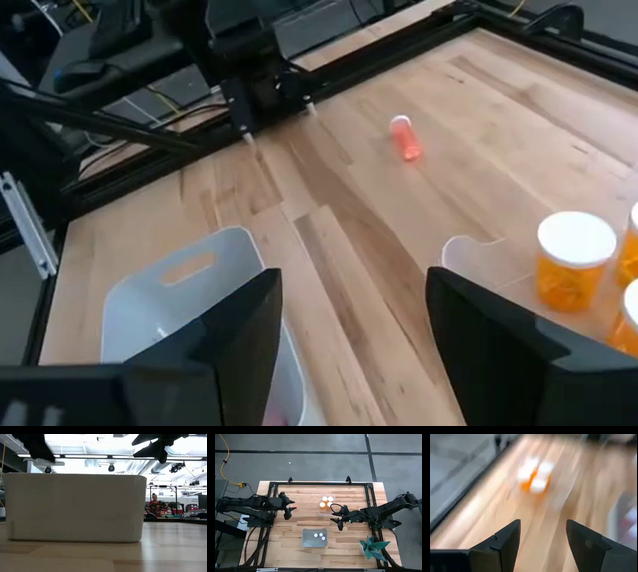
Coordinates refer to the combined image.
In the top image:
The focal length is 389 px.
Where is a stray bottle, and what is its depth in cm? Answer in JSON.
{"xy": [406, 137], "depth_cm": 46.5}
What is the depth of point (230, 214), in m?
0.491
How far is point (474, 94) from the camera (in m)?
0.513
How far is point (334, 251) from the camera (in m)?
0.401
